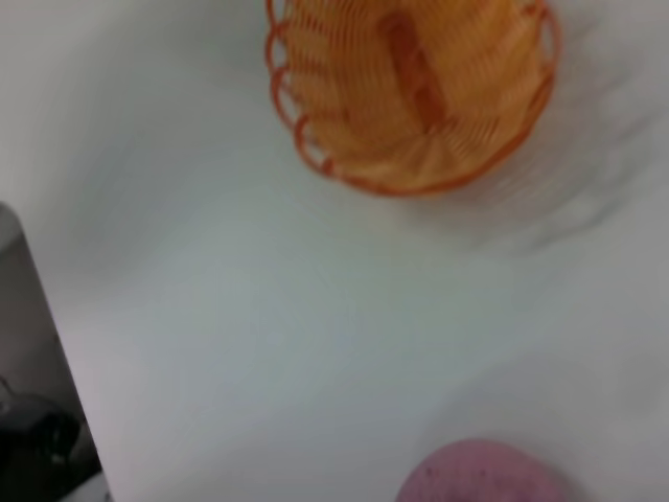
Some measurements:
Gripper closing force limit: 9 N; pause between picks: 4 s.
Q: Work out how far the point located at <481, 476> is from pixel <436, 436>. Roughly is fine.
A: Roughly 3 cm in a straight line.
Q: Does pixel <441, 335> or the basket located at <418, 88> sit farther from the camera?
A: I think the basket located at <418, 88>.
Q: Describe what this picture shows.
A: A blurry view looking down at a white surface with an orange-brown woven basket near the top, part of a rounded pink object at the bottom, and a dark area at the left.
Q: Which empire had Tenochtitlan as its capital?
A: The Aztec Empire
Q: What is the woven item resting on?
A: The woven basket is resting on a white surface.
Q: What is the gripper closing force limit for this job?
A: The gripper closing force limit is 9 N.
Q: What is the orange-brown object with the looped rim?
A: It is a woven basket.
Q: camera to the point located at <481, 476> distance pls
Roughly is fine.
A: The point located at <481, 476> sits about 26 cm away.
